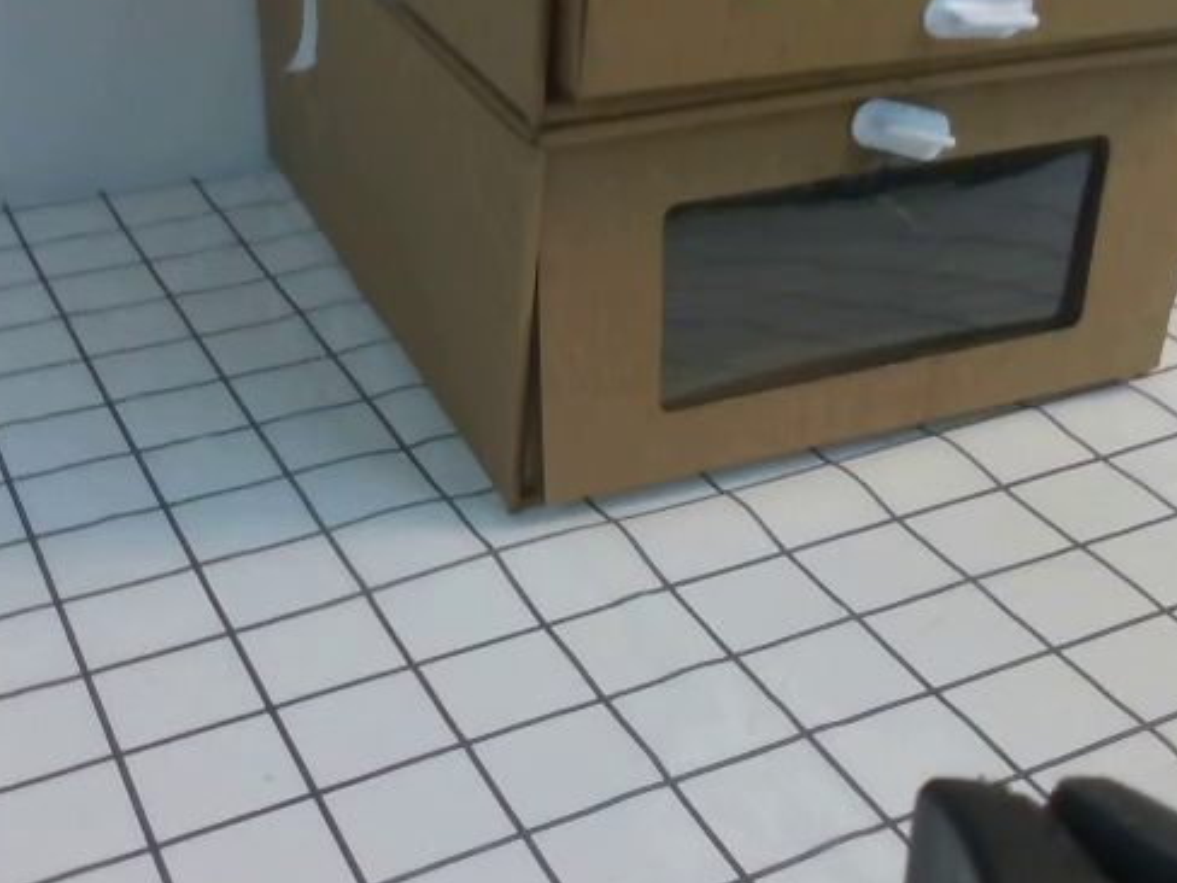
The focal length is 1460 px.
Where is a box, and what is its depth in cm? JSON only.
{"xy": [539, 269], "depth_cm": 45.7}
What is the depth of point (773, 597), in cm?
48.1
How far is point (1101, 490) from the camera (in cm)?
52.8
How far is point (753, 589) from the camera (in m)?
0.48
